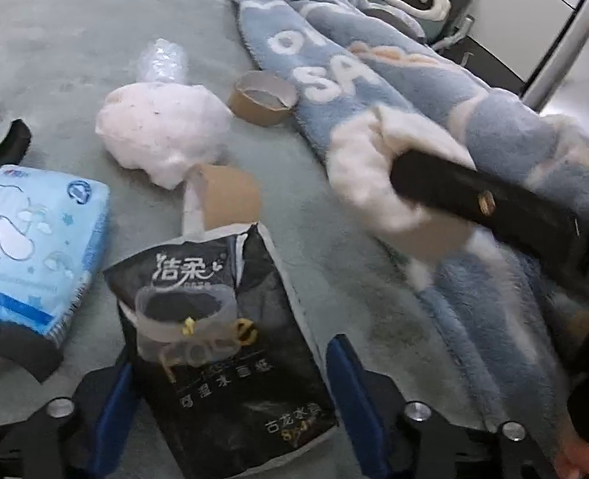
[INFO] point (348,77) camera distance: 273 millimetres
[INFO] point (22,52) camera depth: 194 millimetres
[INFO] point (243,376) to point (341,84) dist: 251 millimetres
